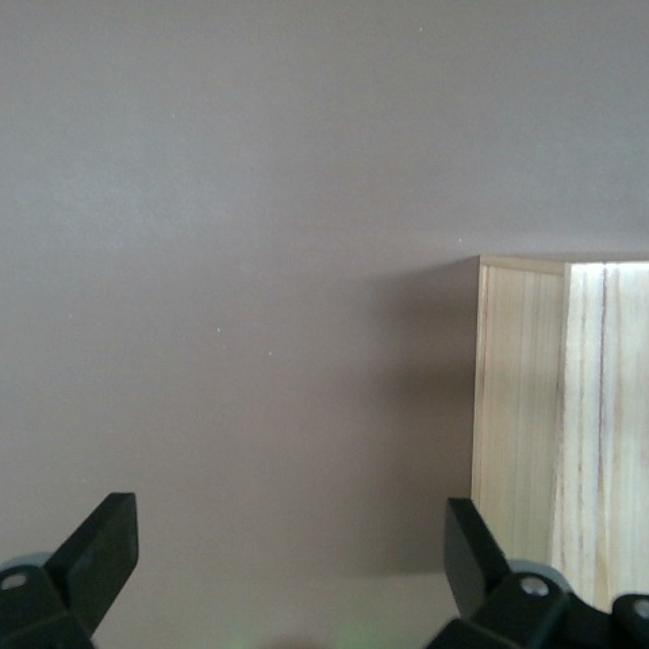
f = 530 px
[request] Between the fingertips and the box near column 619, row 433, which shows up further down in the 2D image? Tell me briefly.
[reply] In the 2D image, the fingertips appear further down.
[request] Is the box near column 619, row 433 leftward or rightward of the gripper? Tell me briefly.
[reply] I'd say right.
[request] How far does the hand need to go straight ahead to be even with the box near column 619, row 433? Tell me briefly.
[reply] 268 mm forward.
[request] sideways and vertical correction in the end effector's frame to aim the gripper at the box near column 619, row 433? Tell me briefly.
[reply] Shift 256 mm right and 47 mm down.
